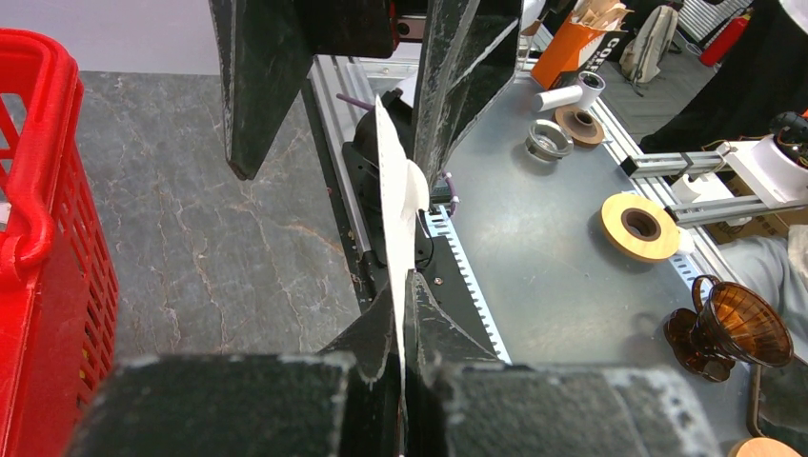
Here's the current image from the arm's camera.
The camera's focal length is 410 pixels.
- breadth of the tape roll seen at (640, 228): 0.116 metres
